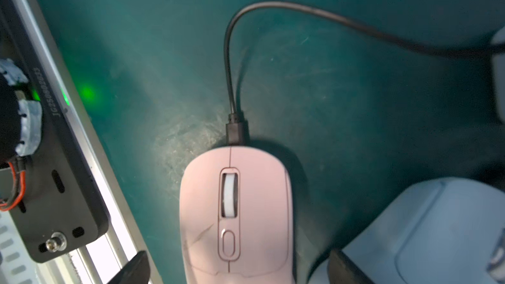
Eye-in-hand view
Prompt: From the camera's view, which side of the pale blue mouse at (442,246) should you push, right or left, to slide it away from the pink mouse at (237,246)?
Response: left

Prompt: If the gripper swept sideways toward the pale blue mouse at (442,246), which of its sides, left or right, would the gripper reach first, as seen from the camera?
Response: left

